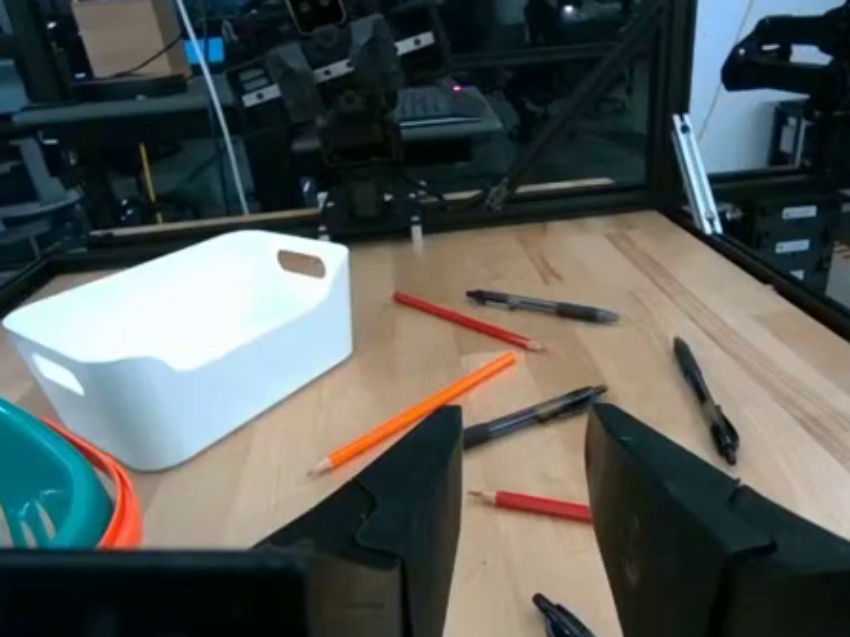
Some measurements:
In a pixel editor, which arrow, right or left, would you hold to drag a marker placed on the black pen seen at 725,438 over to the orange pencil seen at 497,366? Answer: left
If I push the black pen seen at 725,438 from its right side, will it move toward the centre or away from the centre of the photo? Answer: toward the centre
